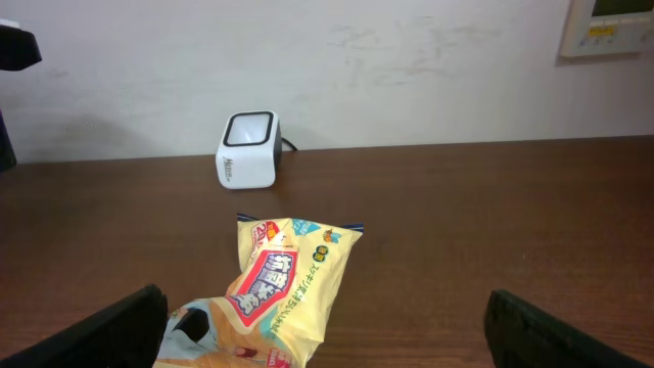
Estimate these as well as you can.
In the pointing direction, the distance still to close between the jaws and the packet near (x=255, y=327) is 0.11m.
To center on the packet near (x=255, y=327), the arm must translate left.
